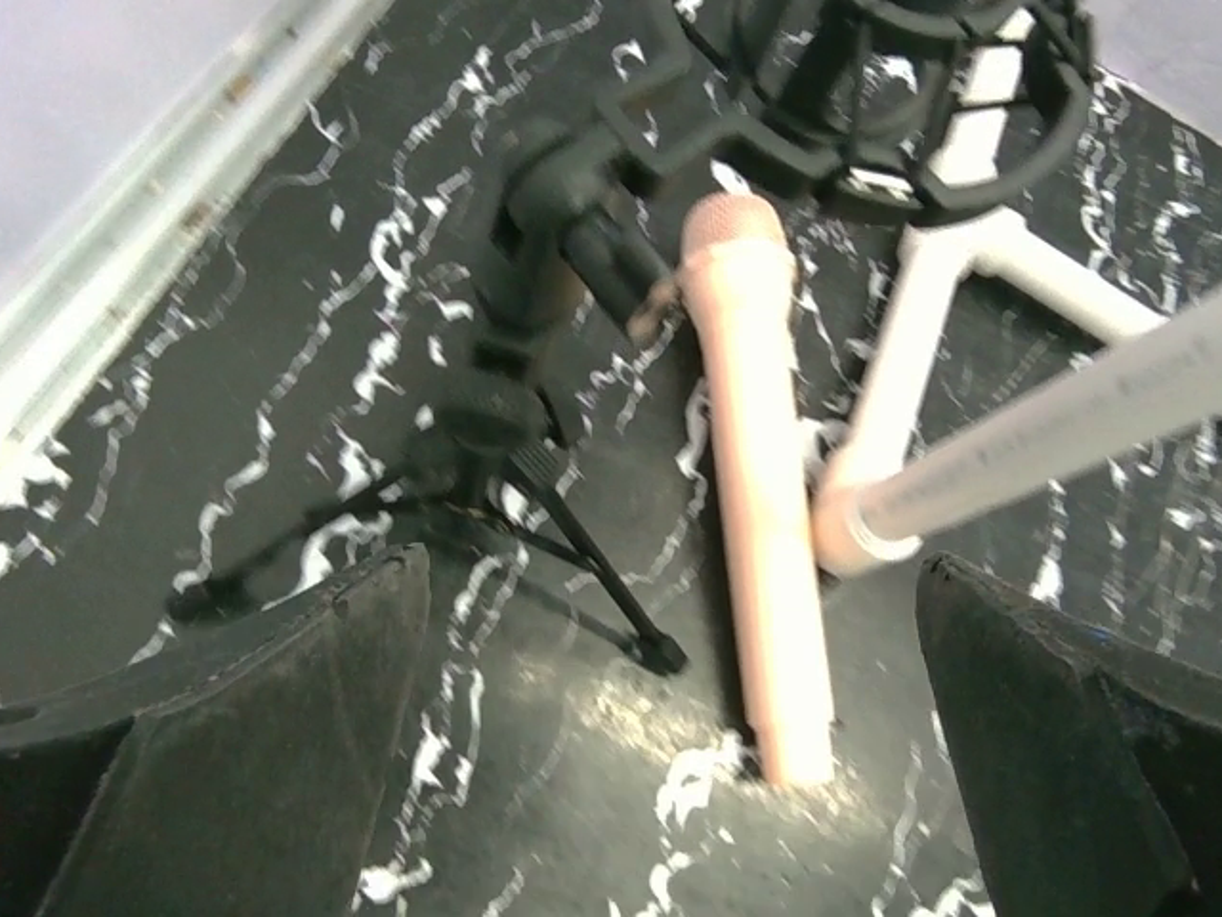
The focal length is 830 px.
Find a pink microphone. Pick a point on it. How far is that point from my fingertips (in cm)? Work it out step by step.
Where the fingertips would meet: pixel (668, 565), depth ≈ 14.9 cm
Pink microphone: pixel (739, 268), depth ≈ 33.1 cm
Ahead = object depth − fingertip depth = 33.1 − 14.9 = 18.2 cm
Right of the fingertips ≈ 2.6 cm
Down from the fingertips ≈ -9.7 cm
Distance = √(ahead² + right² + down²) = √(18.2² + 2.6² + (-9.7)²) = 20.8 cm
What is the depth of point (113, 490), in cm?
27.4
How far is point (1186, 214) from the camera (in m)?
0.51
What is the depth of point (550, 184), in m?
0.13
